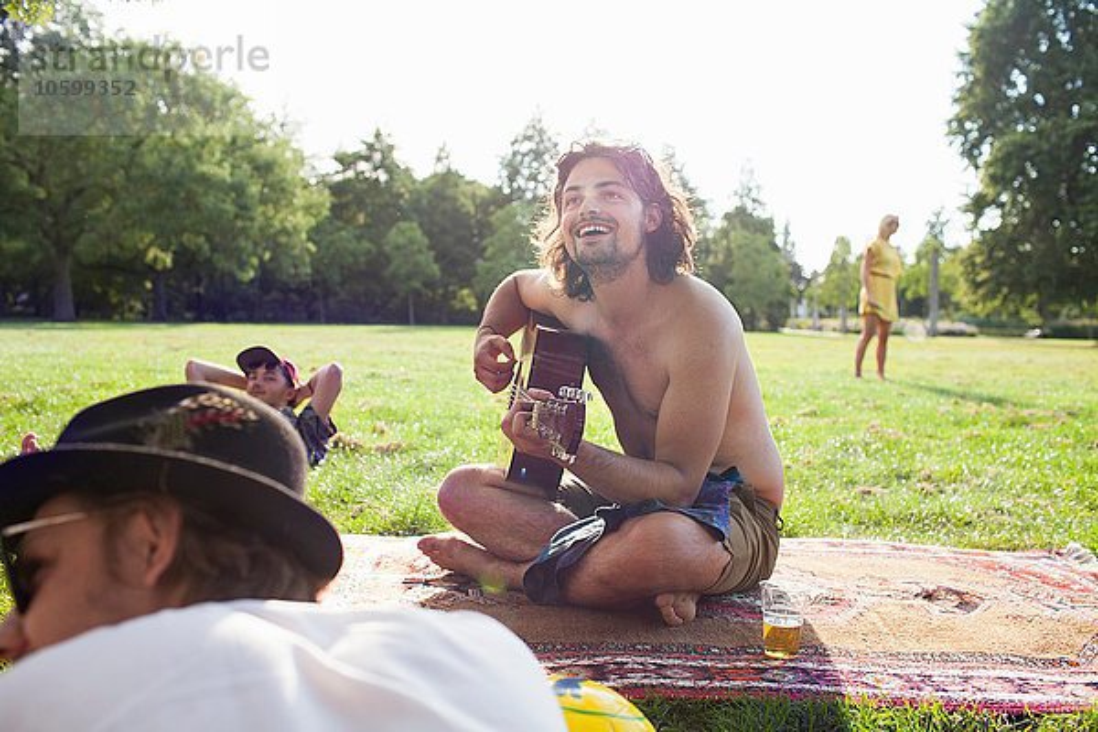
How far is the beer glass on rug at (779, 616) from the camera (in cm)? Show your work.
Edge pixels: (777, 584), (780, 659)
True size ≈ 26.3 cm
Size in pixels = sqrt((780 - 777)^2 + (659 - 584)^2) = 75 px
Focal length ≈ 930 px
Depth = focal length * true size / size in pixels = 930 * 26.3 / 75 = 326.1 cm
